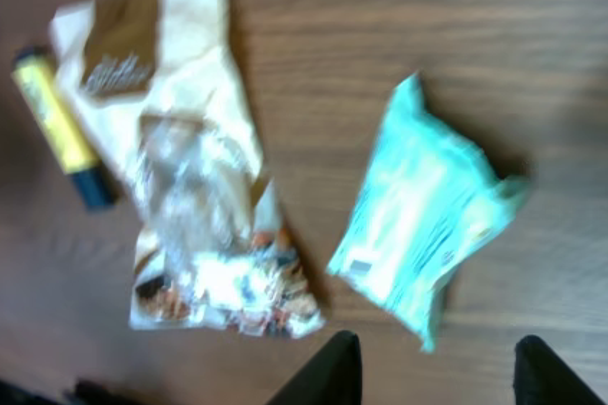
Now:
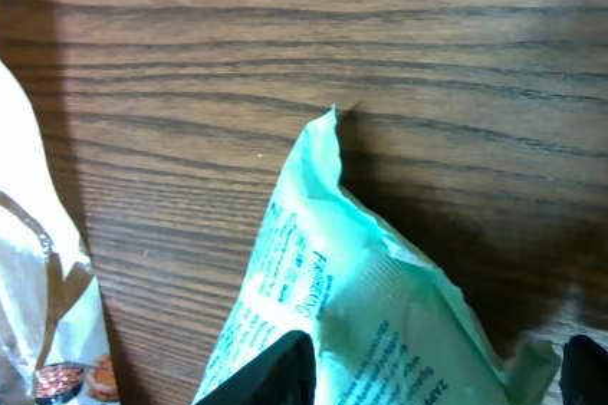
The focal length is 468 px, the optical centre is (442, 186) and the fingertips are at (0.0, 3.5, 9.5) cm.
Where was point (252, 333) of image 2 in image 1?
[377, 193]
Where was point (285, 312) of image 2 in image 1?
[394, 180]
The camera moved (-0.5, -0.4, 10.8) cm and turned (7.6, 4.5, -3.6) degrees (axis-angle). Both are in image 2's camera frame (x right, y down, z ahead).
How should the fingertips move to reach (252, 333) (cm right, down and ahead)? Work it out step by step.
In image 1: (377, 193)
Lens distortion: small
Corrected for the turn = (377, 193) rotated by (-7.6, -4.5, 3.6) degrees = (336, 251)
Disparity in x = 336 - 252 = 84 px
Pixels from centre = 336 - 442 = -106 px
Depth = (focal length × move right - pixels from centre × move ahead) / disparity = (468 × (-0.5) - (-106) × 10.8) / 84 = (-234 - (-1144.8)) / 84 = 910.8 / 84 = 10.8 cm
Right of the camera = (x - centre x) × depth / focal length = (252 - 442) × 10.8 / 468 = -4.4 cm
Down from the camera = (y - centre y) × depth / focal length = (333 - 186) × 10.8 / 468 = 3.4 cm
Offset = (right, down, depth) - fingertips = (-4.4, 3.4, 10.8) - (0.0, 3.5, 9.5) = (-4.4, -0.1, 1.3) cm
Between the fingers? maybe
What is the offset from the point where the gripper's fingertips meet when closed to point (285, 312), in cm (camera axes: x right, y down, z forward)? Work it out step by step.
In image 1: (394, 180)
Lens distortion: small
Corrected for the turn = (394, 180) rotated by (-7.6, -4.5, 3.6) degrees = (355, 238)
Disparity in y = 238 - 312 = -74 px
Pixels from centre = 238 - 186 = 52 px
Depth = (focal length × move down - pixels from centre × move ahead) / disparity = (468 × (-0.4) - 52 × 10.8) / (-74) = (-187.2 - 561.6) / (-74) = -748.8 / (-74) = 10.1 cm
Right of the camera = (x - centre x) × depth / focal length = (285 - 442) × 10.1 / 468 = -3.4 cm
Down from the camera = (y - centre y) × depth / focal length = (312 - 186) × 10.1 / 468 = 2.7 cm
Offset = (right, down, depth) - fingertips = (-3.4, 2.7, 10.1) - (0.0, 3.5, 9.5) = (-3.4, -0.8, 0.6) cm
Between the fingers? maybe
